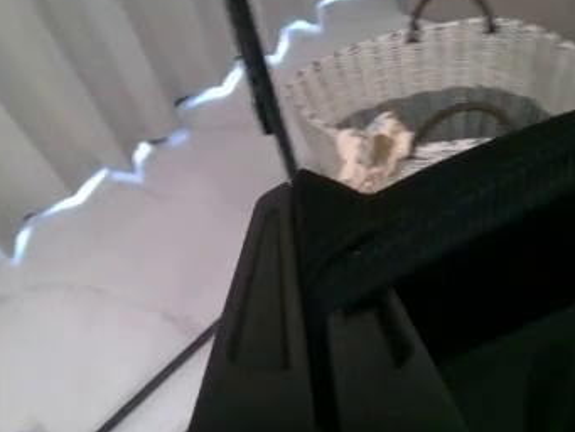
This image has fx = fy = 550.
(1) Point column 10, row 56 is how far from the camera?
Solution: 1.16 m
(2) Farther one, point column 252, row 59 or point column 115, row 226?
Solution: point column 115, row 226
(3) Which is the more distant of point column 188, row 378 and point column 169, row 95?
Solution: point column 169, row 95
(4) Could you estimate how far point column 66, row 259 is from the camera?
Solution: 1.39 m
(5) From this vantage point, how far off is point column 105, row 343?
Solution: 1.22 m
